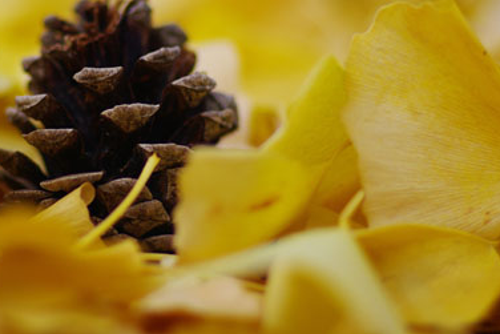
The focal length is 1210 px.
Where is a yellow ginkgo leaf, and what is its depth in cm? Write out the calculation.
Position in the image: (435, 123)
Edge pixels: (390, 5), (478, 234)
Apparent span = √((478 - 390)² + (234 - 5)²) = 245 px
Real span ≈ 4.3 cm
Depth = focal length × real span / apparent span = 1210 × 4.3 / 245 = 21.2 cm
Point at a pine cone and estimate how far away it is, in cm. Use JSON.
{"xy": [112, 116], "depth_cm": 22.2}
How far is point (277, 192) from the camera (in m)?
0.198
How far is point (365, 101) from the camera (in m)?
0.214
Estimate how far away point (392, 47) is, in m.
0.216
